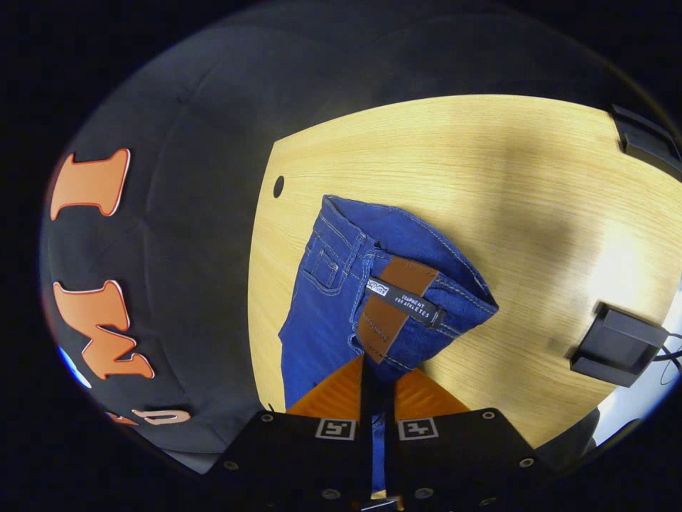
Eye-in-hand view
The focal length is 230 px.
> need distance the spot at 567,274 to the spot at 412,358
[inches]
4.4 inches
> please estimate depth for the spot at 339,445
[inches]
1.9 inches
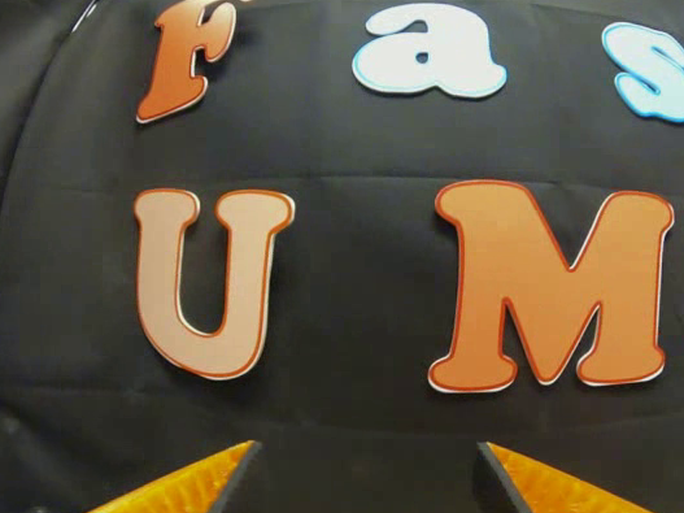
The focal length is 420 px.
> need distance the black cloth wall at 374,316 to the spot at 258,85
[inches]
18.9 inches
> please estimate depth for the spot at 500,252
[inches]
22.0 inches
